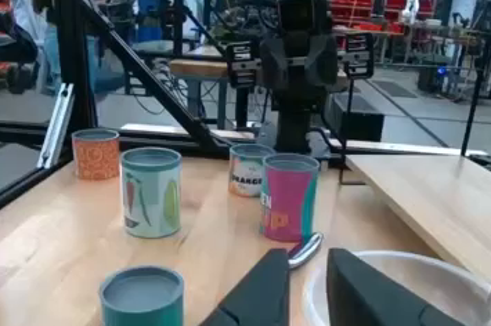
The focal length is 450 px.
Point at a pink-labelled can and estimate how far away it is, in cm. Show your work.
Location: (291, 169)
Opposite edges: (283, 241), (293, 153)
Size in the image = sqrt((293 - 283)^2 + (241 - 153)^2) = 89 px
Physical size ≈ 10.3 cm
Depth = focal length * physical size / size in the image = 450 * 10.3 / 89 = 52.1 cm
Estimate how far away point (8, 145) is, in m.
0.799
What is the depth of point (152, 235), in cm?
49.2
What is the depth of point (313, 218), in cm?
51.4
